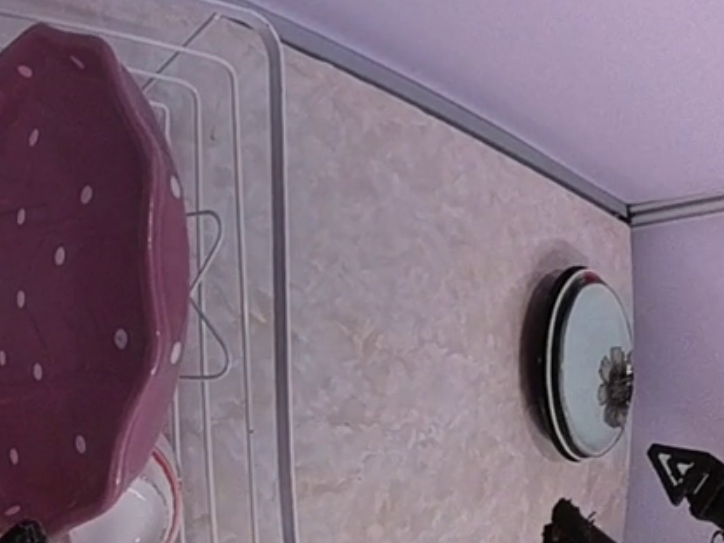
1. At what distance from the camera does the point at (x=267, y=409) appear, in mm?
Around 399 mm
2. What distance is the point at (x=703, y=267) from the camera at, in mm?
Around 870 mm
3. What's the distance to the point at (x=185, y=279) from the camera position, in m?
Around 0.169 m
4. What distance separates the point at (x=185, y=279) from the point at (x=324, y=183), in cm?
Around 29.6 cm
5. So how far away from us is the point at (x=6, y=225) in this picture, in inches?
Around 8.6 in
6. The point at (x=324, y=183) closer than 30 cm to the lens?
Nope
